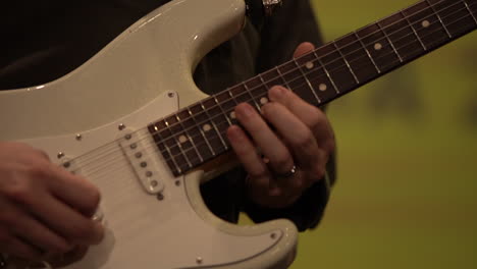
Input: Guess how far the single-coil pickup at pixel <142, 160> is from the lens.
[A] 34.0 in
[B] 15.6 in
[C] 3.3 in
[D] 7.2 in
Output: [A] 34.0 in
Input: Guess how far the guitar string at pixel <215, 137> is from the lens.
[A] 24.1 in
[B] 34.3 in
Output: [B] 34.3 in
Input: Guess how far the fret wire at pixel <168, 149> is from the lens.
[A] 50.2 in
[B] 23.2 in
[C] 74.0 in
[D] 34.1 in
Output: [D] 34.1 in
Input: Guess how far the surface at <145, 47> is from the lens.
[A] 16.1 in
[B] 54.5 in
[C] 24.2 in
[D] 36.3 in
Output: [D] 36.3 in
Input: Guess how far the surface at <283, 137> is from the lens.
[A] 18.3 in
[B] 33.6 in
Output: [B] 33.6 in
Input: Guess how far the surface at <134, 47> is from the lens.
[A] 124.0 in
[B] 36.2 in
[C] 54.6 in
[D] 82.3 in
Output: [B] 36.2 in
